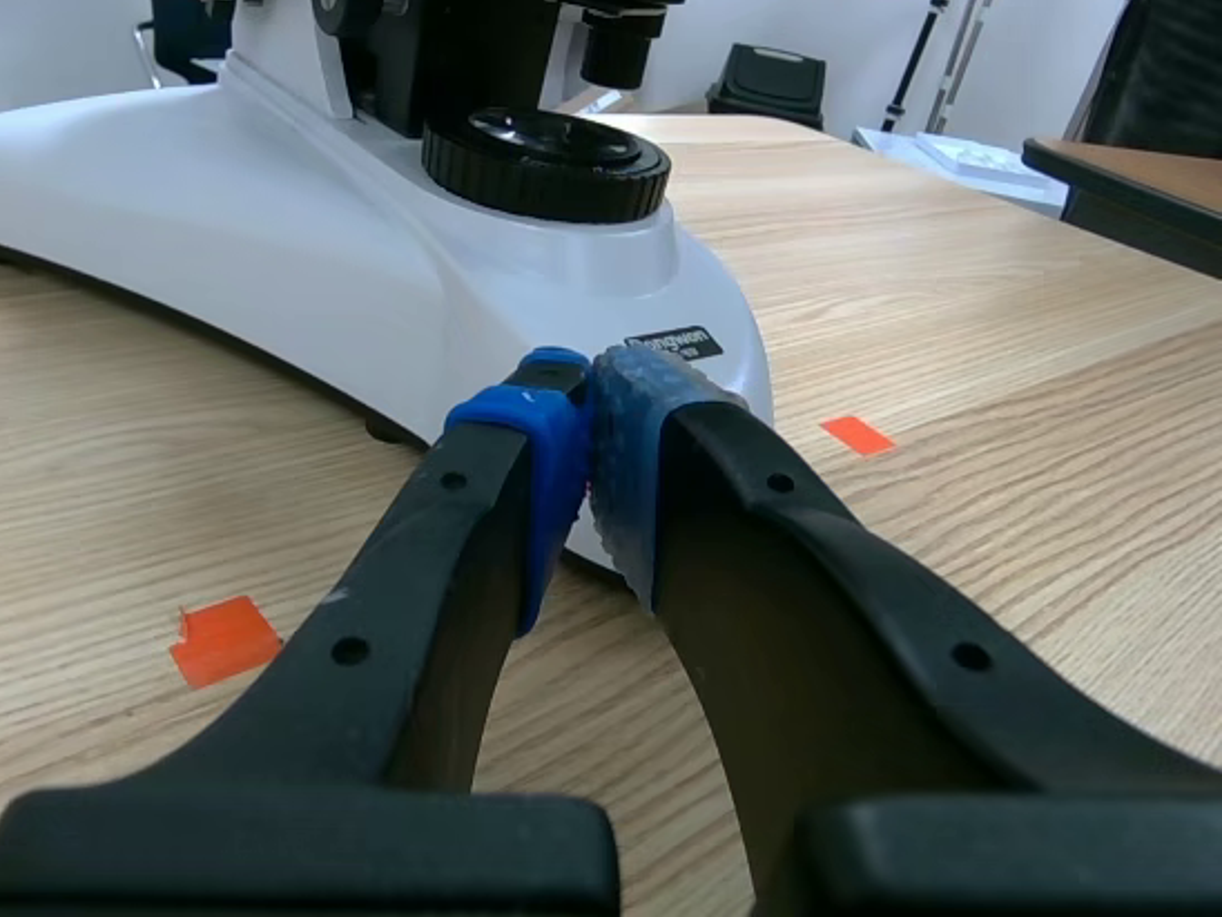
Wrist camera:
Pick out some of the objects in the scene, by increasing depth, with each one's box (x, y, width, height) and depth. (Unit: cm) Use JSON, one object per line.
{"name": "orange tape piece", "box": [169, 596, 114, 93], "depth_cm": 17.7}
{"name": "orange tape piece", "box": [823, 417, 73, 40], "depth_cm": 29.7}
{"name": "black chair", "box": [707, 45, 120, 87], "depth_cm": 209.8}

